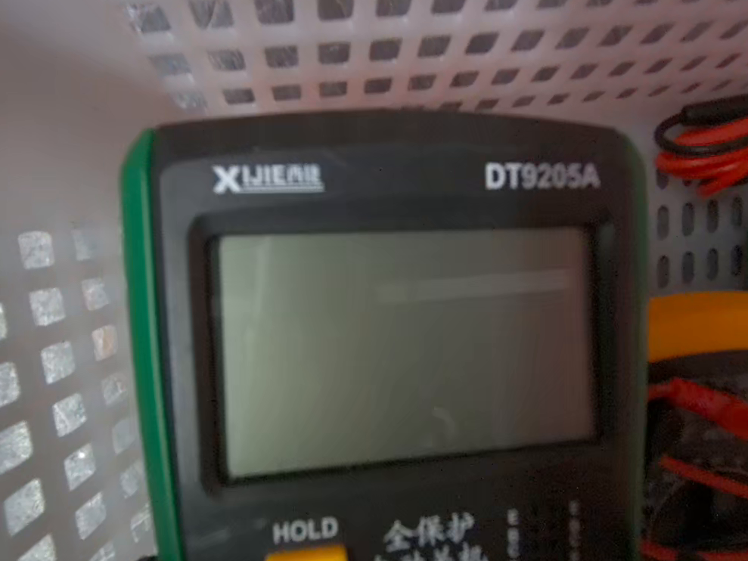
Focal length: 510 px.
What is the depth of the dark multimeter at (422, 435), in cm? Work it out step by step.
True span ≈ 8.0 cm
Opposite edges: (144, 437), (641, 435)
Span in the image = √((641 - 144)² + (437 - 435)²) = 497 px
Depth = focal length · true span / span in the image = 510 · 8.0 / 497 = 8.2 cm
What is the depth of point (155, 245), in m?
0.07
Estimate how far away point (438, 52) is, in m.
0.11
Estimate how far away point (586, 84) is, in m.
0.14
